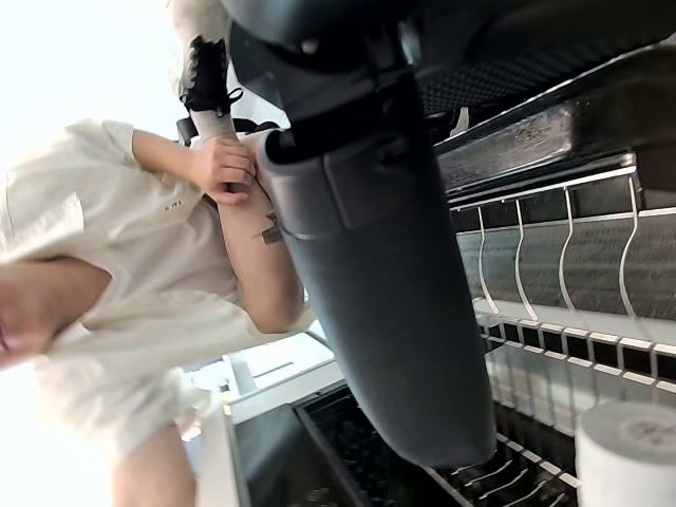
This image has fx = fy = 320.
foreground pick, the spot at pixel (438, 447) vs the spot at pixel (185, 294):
the spot at pixel (438, 447)
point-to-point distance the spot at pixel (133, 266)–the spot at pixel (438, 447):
58.9cm
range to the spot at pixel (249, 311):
55.5cm
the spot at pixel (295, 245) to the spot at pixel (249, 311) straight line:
53.1cm
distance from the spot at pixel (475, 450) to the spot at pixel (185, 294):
56.6cm
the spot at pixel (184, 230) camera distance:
57.6cm
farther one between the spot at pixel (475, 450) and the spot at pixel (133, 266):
the spot at pixel (133, 266)
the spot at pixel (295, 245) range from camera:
5.7cm
